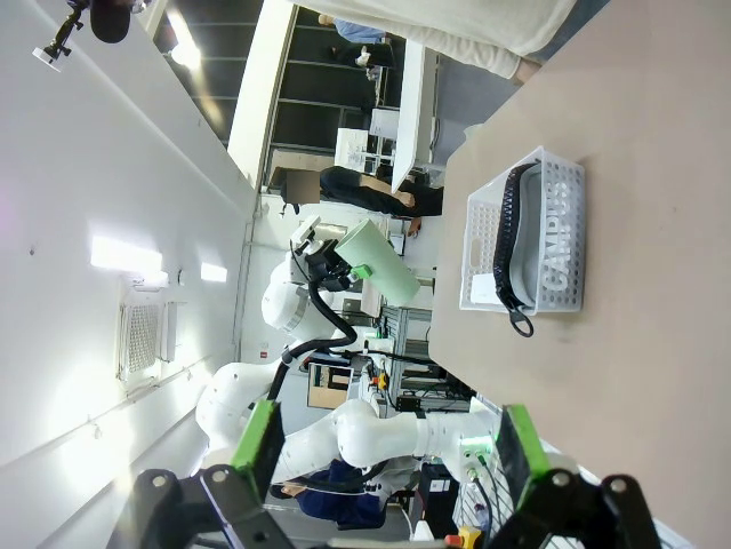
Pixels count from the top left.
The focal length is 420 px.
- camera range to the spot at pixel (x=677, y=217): 0.33m.
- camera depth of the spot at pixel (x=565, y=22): 0.58m.
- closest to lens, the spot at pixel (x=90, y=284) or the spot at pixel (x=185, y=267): The spot at pixel (x=90, y=284).
